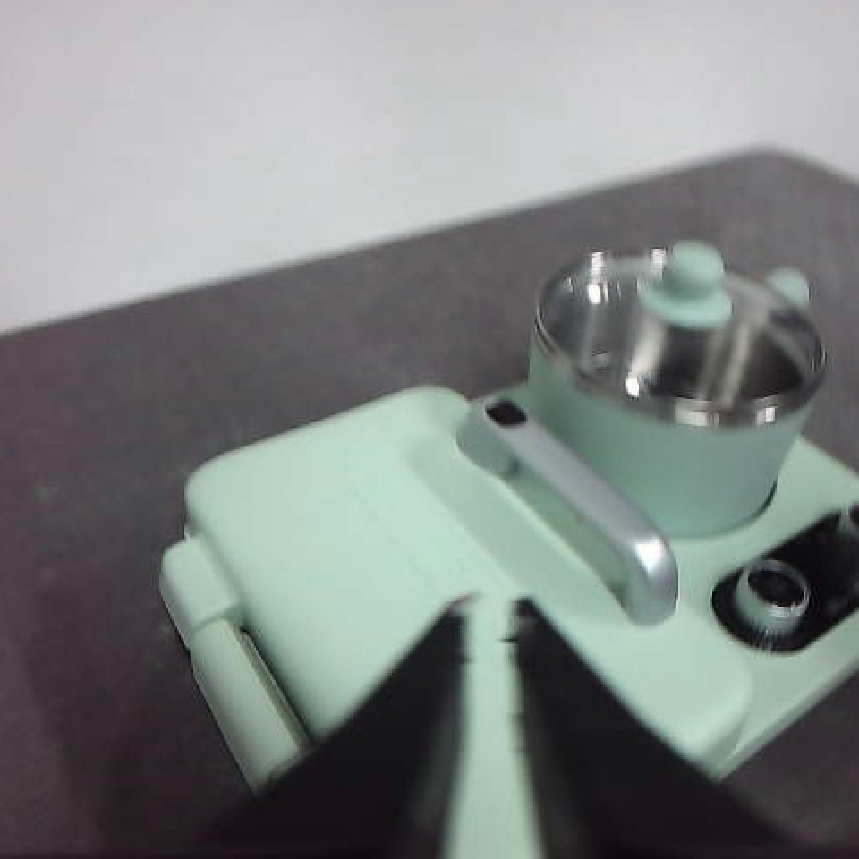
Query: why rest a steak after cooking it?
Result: So it keeps its juices
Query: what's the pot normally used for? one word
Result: Cooking
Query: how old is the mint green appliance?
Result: I can't tell its age from the photo.
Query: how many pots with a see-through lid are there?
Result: There is one.
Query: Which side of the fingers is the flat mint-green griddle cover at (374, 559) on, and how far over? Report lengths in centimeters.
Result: 5.5 centimeters left
